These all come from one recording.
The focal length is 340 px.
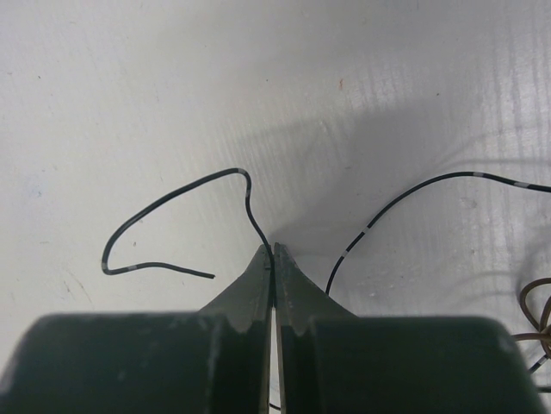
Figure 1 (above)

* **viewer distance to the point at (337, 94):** 121 mm.
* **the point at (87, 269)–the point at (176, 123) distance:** 127 mm.
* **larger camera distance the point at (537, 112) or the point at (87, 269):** The point at (87, 269).
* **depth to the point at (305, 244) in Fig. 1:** 146 mm.
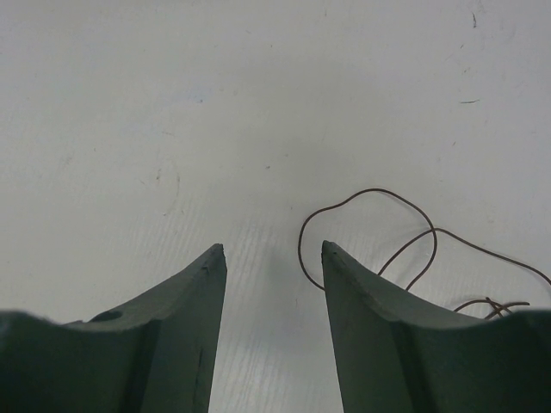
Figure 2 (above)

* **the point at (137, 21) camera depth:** 282 mm.
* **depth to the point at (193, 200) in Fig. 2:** 255 mm.
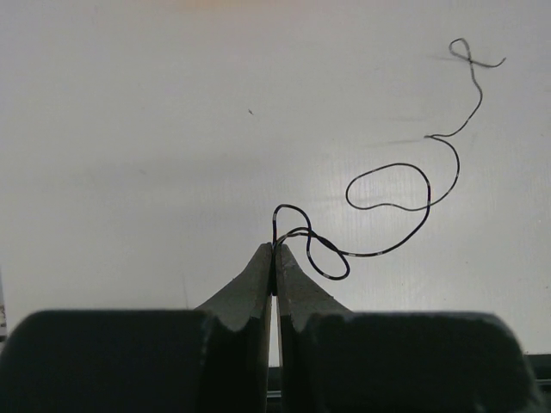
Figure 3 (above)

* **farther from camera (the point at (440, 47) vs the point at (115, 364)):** The point at (440, 47).
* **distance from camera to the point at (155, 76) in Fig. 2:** 273 mm.
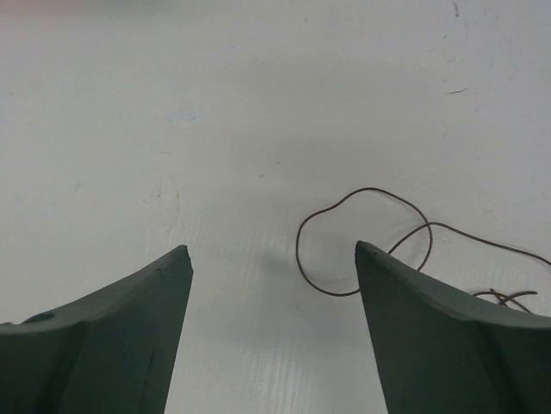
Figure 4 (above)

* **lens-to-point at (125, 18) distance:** 306 mm.
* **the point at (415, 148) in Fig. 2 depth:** 250 mm.
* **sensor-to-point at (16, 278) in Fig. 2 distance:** 255 mm.
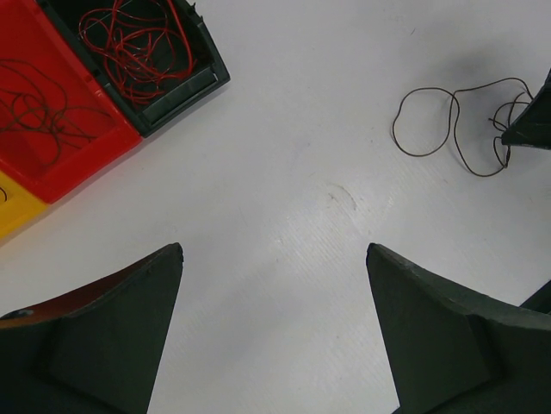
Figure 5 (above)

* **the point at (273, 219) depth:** 390 mm.
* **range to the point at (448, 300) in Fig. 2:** 232 mm.
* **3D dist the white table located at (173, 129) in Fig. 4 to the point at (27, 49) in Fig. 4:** 178 mm.
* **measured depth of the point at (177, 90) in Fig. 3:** 348 mm.
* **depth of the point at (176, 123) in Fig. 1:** 152 mm.
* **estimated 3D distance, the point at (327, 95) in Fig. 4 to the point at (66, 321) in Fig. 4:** 241 mm.
